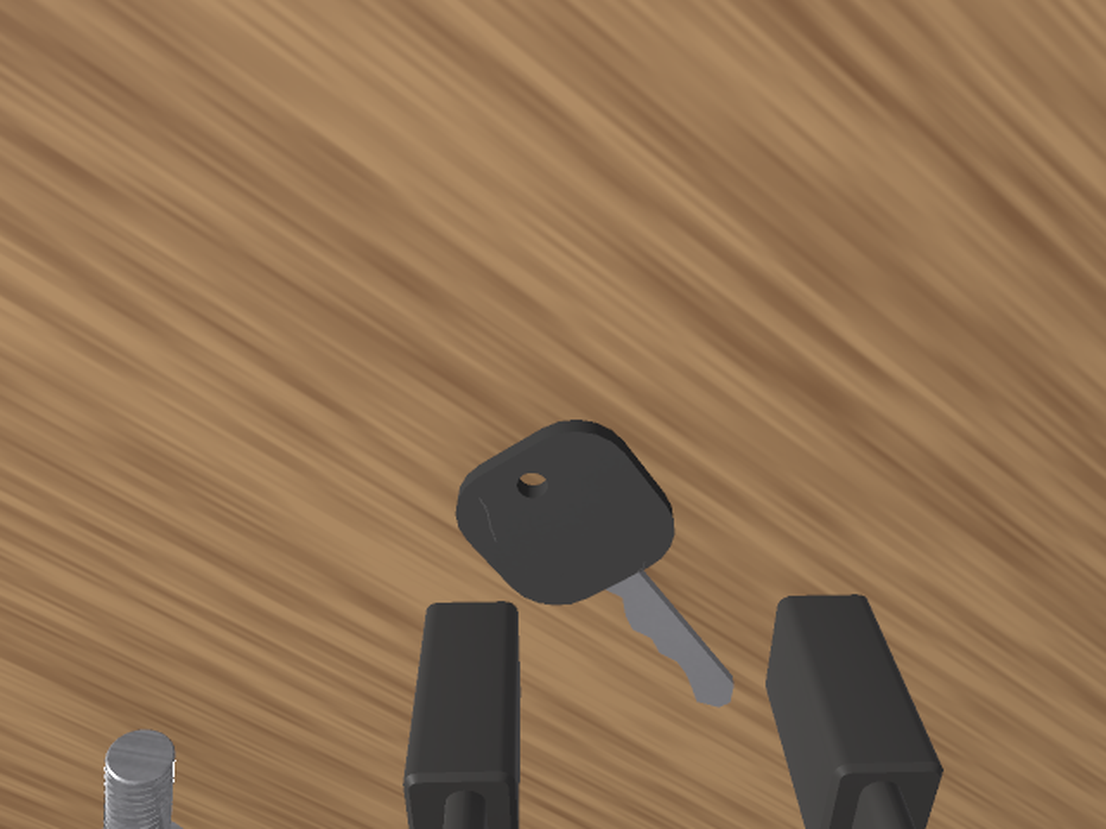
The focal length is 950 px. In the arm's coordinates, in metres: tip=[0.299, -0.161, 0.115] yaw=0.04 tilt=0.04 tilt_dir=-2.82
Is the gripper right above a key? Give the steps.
Key: at (584, 536)
Where the gripper would land: (627, 444)
Error right in the picture ≈ -0.006 m
Error up in the picture ≈ -0.013 m
Picture right, in the arm's axes = (cos(yaw), sin(yaw)) = (cos(0.04), sin(0.04)) = (0.999, 0.040)
Picture up, in the arm's axes = (-sin(yaw), cos(yaw)) = (-0.040, 0.999)
Move = error right × picture right + error up × picture up = -0.006 × (0.999, 0.040) + (-0.013) × (-0.040, 0.999) = (-0.005, -0.013) m
New position = tip + move = (0.299, -0.161) + (-0.005, -0.013) = (0.294, -0.174) m
Length of the move = √((-0.005)² + (-0.013)²) = 0.014 m
Lined up (within 0.02 m)? 0.014 < 0.02, so yes
